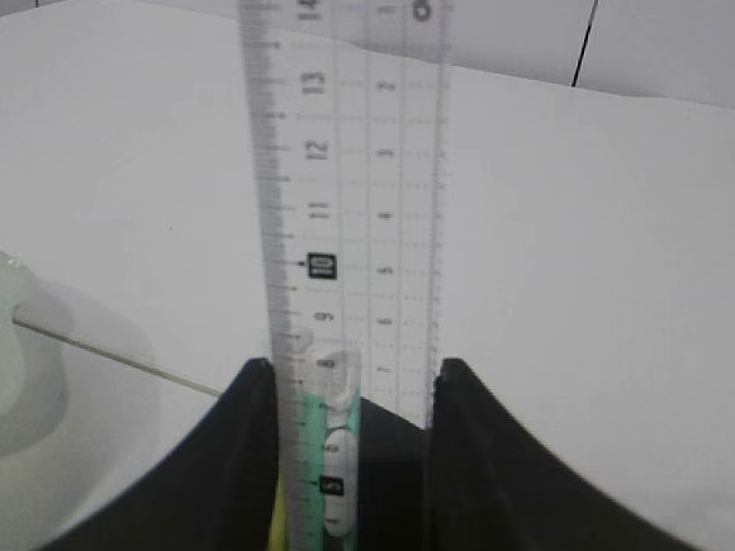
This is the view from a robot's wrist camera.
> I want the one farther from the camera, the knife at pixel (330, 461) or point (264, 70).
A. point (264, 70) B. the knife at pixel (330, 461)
B
